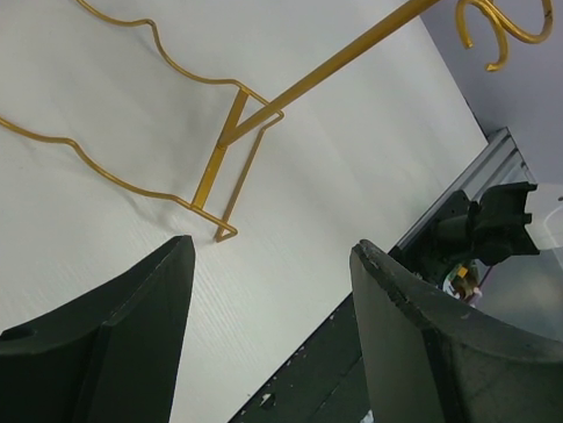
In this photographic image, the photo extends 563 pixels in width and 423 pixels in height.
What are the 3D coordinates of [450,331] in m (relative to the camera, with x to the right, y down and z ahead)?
(0.028, 0.020, 0.077)

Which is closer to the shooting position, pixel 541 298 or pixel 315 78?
pixel 315 78

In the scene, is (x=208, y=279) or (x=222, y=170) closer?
(x=208, y=279)

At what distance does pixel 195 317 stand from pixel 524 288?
584 millimetres

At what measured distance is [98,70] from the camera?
43.4 centimetres

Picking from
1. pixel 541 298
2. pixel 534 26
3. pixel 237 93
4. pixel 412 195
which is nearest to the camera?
pixel 237 93

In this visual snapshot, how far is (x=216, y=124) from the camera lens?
0.498 m

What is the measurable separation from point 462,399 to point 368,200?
1.821 feet

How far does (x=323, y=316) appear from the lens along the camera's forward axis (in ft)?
1.745

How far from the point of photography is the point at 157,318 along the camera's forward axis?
0.107 meters

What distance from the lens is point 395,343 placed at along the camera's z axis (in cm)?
9.7

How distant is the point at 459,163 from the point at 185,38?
0.479 meters

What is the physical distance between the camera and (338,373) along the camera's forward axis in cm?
52.4

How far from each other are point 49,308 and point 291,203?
0.911ft

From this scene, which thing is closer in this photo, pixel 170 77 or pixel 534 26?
pixel 170 77

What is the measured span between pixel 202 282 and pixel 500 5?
2.146ft

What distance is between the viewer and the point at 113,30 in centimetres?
45.0

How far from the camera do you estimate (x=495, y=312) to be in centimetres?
71.1

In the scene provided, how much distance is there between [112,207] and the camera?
419 millimetres

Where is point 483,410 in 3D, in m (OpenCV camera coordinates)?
(0.025, 0.025, 0.058)

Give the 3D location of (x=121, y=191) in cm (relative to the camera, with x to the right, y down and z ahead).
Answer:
(-15.3, -1.9, 42.6)

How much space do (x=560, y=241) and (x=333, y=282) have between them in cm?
25.7

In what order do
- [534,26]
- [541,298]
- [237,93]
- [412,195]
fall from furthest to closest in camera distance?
[541,298] > [534,26] > [412,195] > [237,93]
